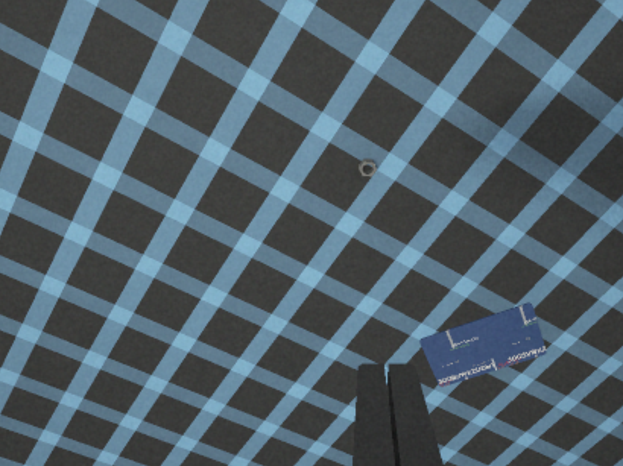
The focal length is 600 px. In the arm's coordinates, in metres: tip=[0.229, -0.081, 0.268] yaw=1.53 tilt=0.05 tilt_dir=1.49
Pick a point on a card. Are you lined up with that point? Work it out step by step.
Card: at (483, 345)
Going straight down, the gripper lands at: (339, 68)
Gap right in the picture ≈ 0.111 m
Gap up in the picture ≈ -0.210 m
Picture right, in the arm's axes = (cos(yaw), sin(yaw)) = (cos(1.53), sin(1.53)) = (0.041, 0.999)
Picture up, in the arm's axes = (-sin(yaw), cos(yaw)) = (-0.999, 0.041)
Move = gap right × picture right + gap up × picture up = 0.111 × (0.041, 0.999) + (-0.210) × (-0.999, 0.041) = (0.214, 0.102) m
New position = tip + move = (0.229, -0.081) + (0.214, 0.102) = (0.443, 0.021) m
Distance to move = √(0.214² + 0.102²) = 0.237 m
Lined up (within 0.02 m)? 0.237 ≥ 0.02, so no
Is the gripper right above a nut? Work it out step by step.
Nut: at (370, 172)
Going straight down, the gripper lands at: (339, 68)
Gap right in the picture ≈ 0.020 m
Gap up in the picture ≈ -0.064 m
Picture right, in the arm's axes = (cos(yaw), sin(yaw)) = (cos(1.53), sin(1.53)) = (0.041, 0.999)
Picture up, in the arm's axes = (-sin(yaw), cos(yaw)) = (-0.999, 0.041)
Move = gap right × picture right + gap up × picture up = 0.020 × (0.041, 0.999) + (-0.064) × (-0.999, 0.041) = (0.065, 0.017) m
New position = tip + move = (0.229, -0.081) + (0.065, 0.017) = (0.294, -0.064) m
Distance to move = √(0.065² + 0.017²) = 0.067 m
Lined up (within 0.02 m)? 0.067 ≥ 0.02, so no
